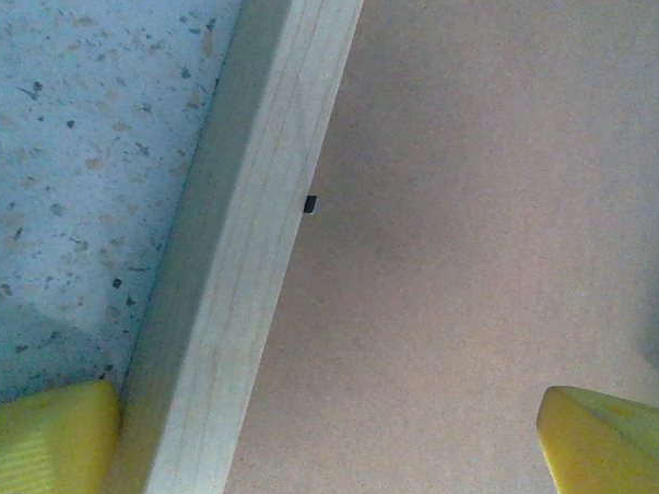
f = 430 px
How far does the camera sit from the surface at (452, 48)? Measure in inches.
Close to 6.5 inches.
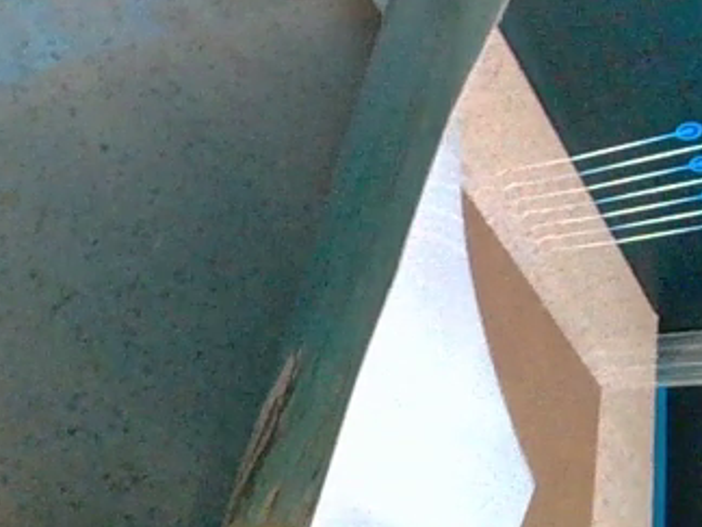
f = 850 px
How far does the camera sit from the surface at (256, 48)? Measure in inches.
Close to 13.5 inches.
